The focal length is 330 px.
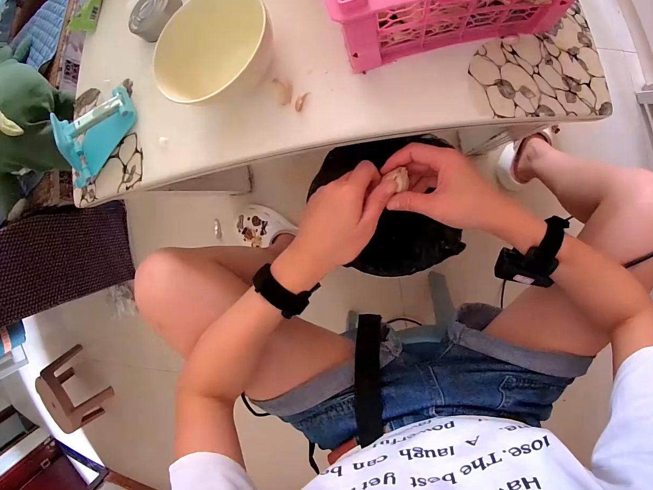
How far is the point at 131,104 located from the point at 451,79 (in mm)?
363

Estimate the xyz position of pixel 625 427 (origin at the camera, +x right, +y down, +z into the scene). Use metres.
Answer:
(0.198, 0.137, 0.128)

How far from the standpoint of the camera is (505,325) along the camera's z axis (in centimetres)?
41.9

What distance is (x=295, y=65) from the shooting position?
28.5 centimetres

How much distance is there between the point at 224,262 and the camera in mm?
433

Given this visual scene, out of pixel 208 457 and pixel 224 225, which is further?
pixel 224 225

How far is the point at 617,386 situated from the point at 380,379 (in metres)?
0.278

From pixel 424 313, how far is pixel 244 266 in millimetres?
498

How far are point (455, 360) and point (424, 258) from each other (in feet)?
0.532

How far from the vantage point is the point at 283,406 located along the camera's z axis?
0.392 meters

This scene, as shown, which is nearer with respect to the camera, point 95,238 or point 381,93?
point 381,93

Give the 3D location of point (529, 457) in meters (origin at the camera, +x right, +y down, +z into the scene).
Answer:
(0.139, 0.162, 0.168)

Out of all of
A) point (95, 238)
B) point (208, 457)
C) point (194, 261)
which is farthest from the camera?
point (95, 238)

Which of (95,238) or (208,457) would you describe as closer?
(208,457)

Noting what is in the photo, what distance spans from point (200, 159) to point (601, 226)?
1.526 ft

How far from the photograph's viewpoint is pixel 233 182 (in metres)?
0.788

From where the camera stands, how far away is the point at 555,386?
1.079 feet

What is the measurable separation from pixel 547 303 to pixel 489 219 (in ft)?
0.680

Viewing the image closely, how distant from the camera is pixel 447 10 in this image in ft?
0.655

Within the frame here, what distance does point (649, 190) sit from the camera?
240mm

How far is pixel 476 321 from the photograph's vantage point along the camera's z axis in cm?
47.4

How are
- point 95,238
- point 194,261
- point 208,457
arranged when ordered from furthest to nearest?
point 95,238 → point 194,261 → point 208,457

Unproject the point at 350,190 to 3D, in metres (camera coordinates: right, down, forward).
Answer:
(0.023, -0.052, 0.306)
